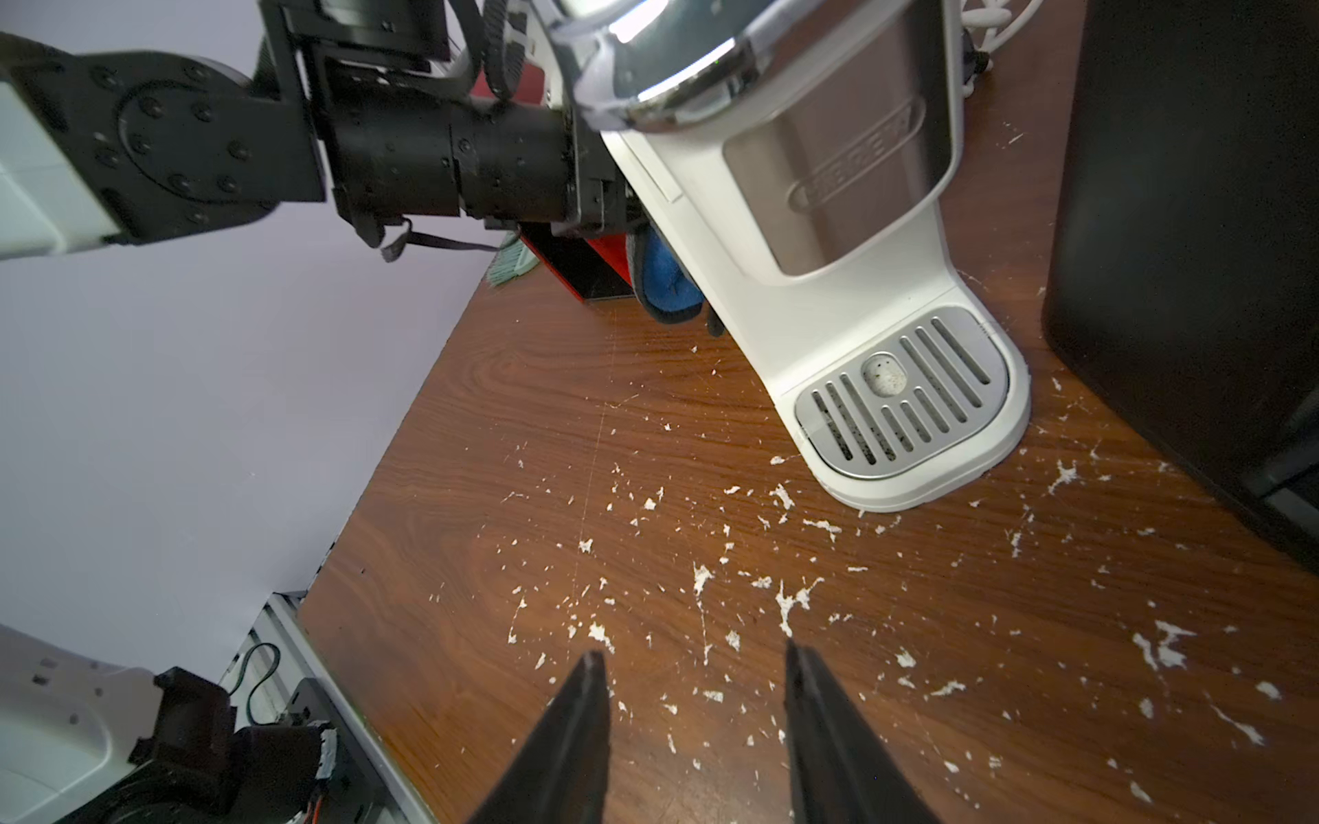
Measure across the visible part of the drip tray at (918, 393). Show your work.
Physical size: about 6.6 cm
Edges: (874, 343), (936, 454)
Size in pixels = sqrt((936 - 874)^2 + (454 - 343)^2) = 127 px
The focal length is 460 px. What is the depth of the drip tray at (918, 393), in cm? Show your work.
Depth = focal length * physical size / size in pixels = 460 * 6.6 / 127 = 23.9 cm
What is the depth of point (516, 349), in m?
0.548
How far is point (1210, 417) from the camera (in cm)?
16.3
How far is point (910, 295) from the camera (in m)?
0.253
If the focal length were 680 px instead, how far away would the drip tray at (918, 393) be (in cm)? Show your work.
Depth = focal length * physical size / size in pixels = 680 * 6.6 / 127 = 35.3 cm
